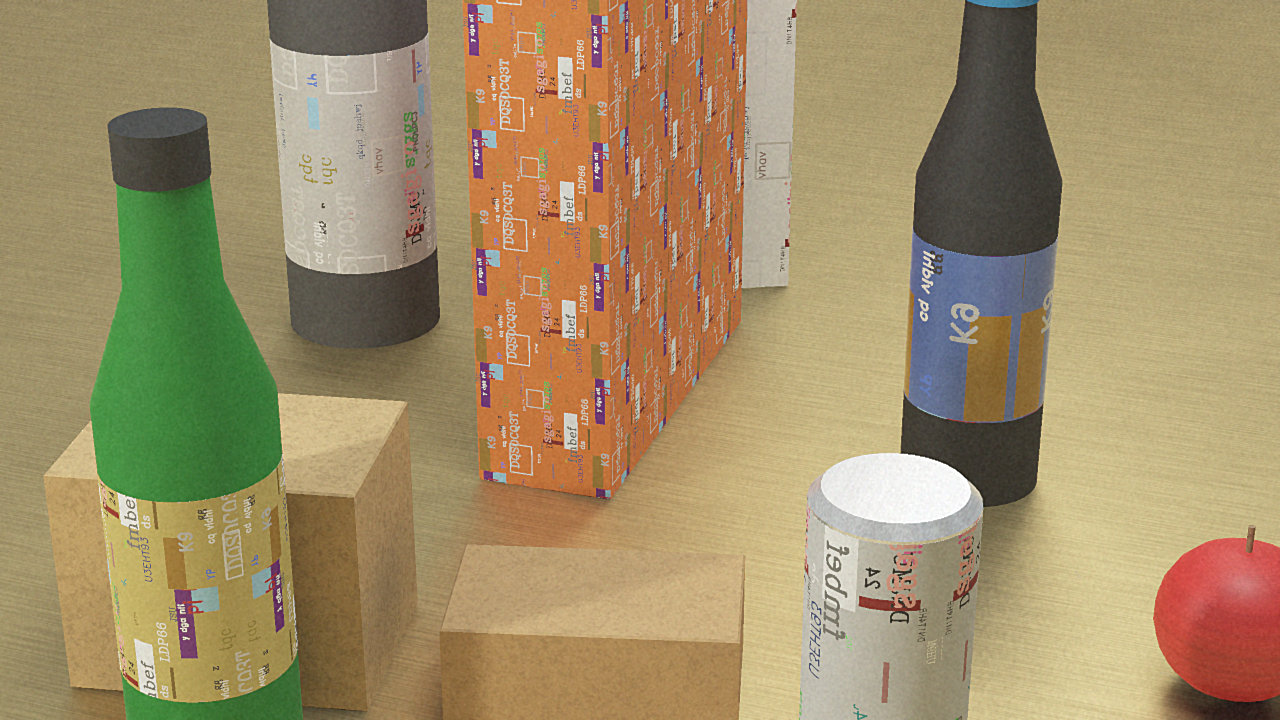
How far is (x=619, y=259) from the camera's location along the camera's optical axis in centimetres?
89.3

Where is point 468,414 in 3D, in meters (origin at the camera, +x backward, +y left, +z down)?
(-1.003, 0.080, 0.025)

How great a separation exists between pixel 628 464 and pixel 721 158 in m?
0.17

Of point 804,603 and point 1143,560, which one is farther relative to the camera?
point 1143,560

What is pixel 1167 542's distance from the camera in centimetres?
89.3

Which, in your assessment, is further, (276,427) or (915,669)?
(276,427)

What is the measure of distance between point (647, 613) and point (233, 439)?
6.63 inches

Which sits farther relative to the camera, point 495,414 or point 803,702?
point 495,414

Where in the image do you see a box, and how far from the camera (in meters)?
(593, 635), 0.753 meters

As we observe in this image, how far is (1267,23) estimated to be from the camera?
1605 mm

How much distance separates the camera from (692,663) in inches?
29.69

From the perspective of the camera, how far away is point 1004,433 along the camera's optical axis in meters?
0.91

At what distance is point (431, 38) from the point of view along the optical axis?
61.81 inches

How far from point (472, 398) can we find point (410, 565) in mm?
197

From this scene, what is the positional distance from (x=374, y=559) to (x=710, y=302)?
309 mm

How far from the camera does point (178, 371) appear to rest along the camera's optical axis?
67.2 centimetres

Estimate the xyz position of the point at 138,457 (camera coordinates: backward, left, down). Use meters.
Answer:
(-0.678, 0.158, 0.031)

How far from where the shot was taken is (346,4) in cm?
99.9
